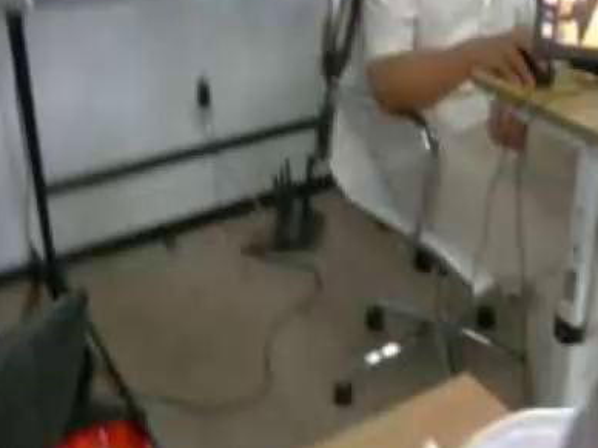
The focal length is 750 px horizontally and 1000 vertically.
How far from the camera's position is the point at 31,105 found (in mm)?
1779

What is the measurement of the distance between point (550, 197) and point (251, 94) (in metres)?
1.764

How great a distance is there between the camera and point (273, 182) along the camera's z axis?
3.263 meters

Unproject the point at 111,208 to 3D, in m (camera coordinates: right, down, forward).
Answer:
(-0.720, -0.041, 2.934)

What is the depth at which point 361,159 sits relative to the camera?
80.45 inches

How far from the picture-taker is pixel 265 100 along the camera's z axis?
3.191 meters

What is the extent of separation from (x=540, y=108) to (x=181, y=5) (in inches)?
71.47

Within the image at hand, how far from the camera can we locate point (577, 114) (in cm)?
135.4

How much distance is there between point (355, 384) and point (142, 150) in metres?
1.191

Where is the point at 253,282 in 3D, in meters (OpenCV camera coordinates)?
(-0.165, 0.165, 2.793)

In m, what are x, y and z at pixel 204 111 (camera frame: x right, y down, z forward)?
(-0.374, -0.332, 3.059)

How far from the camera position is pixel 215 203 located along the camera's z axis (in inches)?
124.07

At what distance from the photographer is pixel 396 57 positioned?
1.765 metres

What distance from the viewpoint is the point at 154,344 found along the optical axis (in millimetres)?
2489

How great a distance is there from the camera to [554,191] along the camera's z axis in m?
1.577

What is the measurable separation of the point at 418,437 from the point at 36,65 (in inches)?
91.41

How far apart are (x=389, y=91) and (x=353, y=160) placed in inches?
12.79
